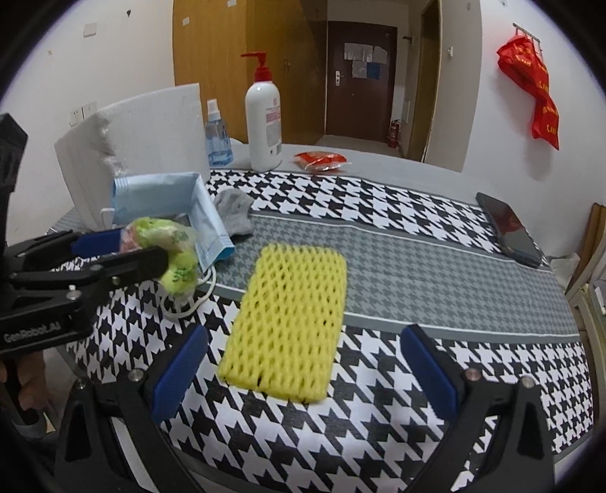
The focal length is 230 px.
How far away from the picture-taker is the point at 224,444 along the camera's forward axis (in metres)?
0.093

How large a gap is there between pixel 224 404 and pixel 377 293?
0.444 ft

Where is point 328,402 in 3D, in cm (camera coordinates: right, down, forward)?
(1.4, 8.3, 11.5)

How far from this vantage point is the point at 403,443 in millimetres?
91

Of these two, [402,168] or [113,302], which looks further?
[402,168]

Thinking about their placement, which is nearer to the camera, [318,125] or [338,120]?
[318,125]

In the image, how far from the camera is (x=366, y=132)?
3.232 m

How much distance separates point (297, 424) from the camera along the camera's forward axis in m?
0.105

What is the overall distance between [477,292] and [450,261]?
44 millimetres

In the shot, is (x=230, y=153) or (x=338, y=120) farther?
(x=338, y=120)

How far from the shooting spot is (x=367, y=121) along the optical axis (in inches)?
122.27

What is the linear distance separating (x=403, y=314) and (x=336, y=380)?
0.071 metres

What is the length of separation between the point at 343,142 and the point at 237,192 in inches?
131.43

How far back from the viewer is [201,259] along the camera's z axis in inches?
7.51

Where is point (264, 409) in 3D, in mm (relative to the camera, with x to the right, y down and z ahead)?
(-22, 87, 111)

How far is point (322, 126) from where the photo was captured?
3179 mm

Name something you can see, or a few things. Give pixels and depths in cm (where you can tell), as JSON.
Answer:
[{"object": "white pump bottle", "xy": [263, 118], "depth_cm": 29.1}, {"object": "counter", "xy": [436, 235], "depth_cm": 22.9}, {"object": "red snack packet", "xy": [320, 161], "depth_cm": 32.9}, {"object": "small grey sock", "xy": [235, 212], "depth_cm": 24.2}, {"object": "blue spray bottle", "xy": [218, 133], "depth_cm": 35.2}, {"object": "yellow foam net", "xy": [286, 322]}]

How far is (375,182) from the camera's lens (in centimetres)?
32.4
